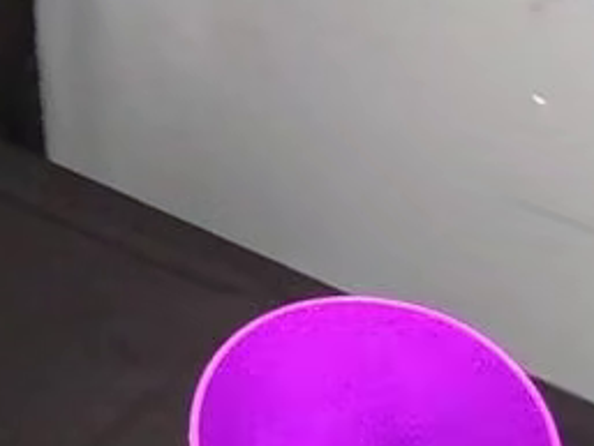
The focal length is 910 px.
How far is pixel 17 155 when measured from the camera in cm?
64.1

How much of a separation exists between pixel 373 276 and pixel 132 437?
46.9 centimetres

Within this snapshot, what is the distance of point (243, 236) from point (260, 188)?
66 millimetres

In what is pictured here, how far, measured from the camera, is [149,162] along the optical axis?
0.984m

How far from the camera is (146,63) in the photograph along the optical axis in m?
0.928

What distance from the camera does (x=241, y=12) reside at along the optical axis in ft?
2.726

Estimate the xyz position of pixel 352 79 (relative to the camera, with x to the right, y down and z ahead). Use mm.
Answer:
(47, -123, 786)

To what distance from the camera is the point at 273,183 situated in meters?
0.887

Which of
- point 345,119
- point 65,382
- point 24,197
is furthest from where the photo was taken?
point 345,119

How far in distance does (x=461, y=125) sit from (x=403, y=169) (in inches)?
2.87

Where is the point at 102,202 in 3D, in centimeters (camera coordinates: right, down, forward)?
(-12.7, -1.3, 59.5)

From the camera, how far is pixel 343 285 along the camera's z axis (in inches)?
34.82

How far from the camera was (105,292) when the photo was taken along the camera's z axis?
0.509 meters

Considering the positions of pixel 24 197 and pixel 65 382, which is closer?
pixel 65 382

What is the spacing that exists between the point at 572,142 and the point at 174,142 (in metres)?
0.423

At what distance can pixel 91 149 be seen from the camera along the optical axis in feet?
3.382

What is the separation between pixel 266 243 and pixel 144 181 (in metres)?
0.170

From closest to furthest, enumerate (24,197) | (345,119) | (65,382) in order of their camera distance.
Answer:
(65,382), (24,197), (345,119)

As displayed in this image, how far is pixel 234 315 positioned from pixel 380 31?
0.342m

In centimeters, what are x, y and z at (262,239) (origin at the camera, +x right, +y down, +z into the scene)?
(-3.5, 1.7, 92.6)

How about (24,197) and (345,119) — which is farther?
(345,119)

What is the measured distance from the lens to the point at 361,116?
794mm
